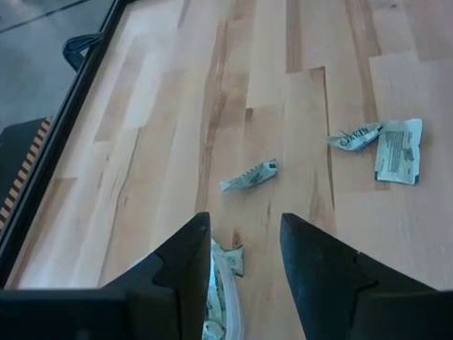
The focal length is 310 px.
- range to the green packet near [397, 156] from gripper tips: 20.1 centimeters.
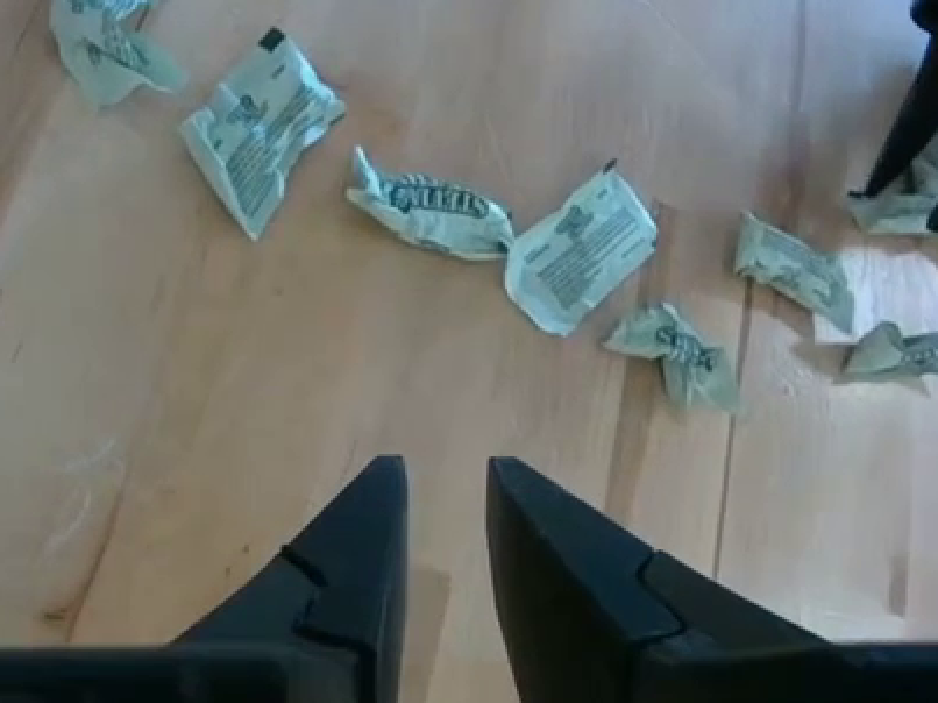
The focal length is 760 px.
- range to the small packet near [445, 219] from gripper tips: 11.9 centimeters.
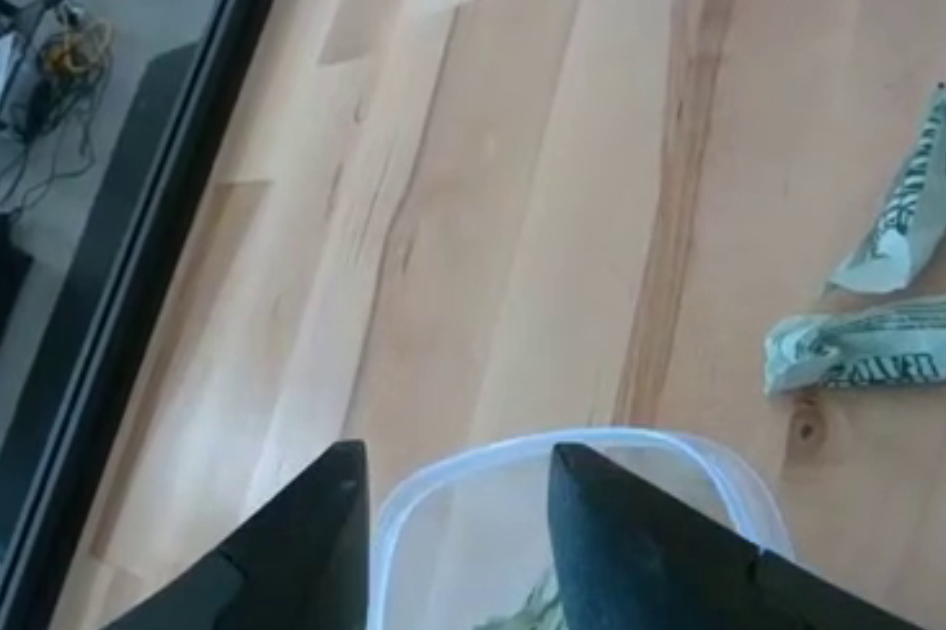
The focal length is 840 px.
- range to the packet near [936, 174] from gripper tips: 13.8 centimeters.
